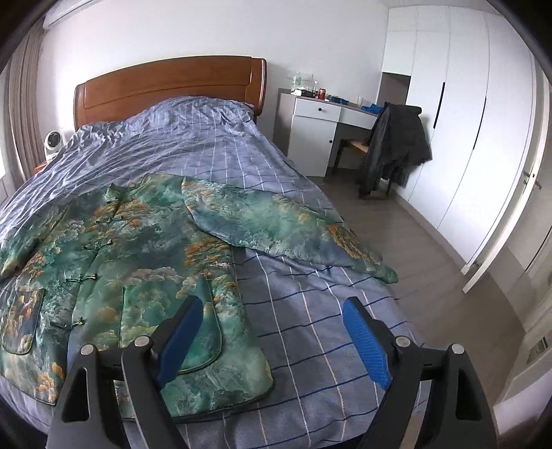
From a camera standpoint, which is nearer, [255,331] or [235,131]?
[255,331]

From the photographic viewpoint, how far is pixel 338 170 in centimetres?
221.5

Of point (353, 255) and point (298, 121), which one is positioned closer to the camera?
point (353, 255)

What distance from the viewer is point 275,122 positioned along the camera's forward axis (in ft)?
6.153

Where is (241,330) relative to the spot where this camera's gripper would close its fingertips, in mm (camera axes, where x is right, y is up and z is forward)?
(-36, -72, 105)

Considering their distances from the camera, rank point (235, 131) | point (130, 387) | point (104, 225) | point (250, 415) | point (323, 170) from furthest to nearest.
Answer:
point (323, 170) → point (235, 131) → point (104, 225) → point (250, 415) → point (130, 387)

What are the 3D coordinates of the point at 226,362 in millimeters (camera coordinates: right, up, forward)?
(-48, -132, 197)

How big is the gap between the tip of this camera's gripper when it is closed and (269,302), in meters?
0.182

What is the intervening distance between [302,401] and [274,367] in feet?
0.182

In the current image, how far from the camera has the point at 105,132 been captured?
108.8cm

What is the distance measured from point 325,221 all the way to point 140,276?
360mm

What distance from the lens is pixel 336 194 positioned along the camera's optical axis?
5.828ft

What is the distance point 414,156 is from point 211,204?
5.878ft

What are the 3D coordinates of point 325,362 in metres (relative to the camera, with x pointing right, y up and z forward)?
(0.070, -0.155, 0.231)

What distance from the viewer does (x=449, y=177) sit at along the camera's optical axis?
1.249 meters

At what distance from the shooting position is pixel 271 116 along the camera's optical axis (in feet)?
6.077

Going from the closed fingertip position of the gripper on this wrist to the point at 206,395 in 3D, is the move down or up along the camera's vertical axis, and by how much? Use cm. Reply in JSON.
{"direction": "down", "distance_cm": 12.0}

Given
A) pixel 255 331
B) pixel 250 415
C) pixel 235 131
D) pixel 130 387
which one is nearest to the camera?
pixel 130 387

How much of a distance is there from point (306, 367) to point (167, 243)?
0.994 feet

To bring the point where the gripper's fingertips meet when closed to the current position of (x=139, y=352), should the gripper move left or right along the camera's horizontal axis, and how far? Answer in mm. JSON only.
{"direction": "left", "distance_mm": 51}

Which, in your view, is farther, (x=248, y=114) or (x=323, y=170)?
(x=323, y=170)

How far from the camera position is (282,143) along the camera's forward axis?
5.810 ft

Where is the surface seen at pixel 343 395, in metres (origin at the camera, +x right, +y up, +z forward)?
(0.086, -0.187, 0.192)

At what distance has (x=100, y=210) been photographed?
0.398 meters

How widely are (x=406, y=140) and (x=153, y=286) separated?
6.245 ft

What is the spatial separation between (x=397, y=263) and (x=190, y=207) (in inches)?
49.52

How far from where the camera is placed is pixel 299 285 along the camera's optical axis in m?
0.331
